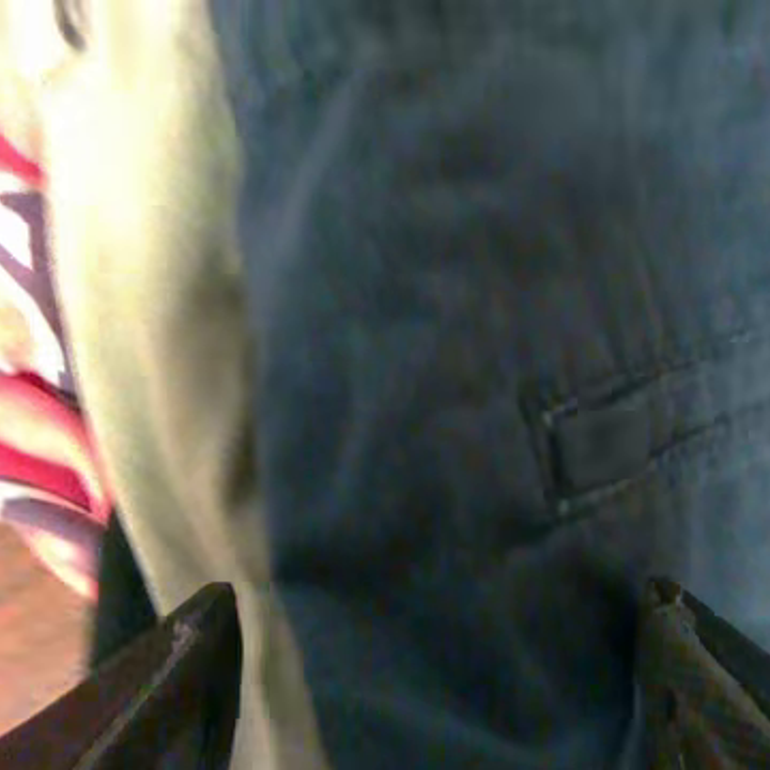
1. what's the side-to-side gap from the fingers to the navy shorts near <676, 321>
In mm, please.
That's 39 mm right.
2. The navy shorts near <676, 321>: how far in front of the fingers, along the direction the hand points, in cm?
About 3.4 cm.
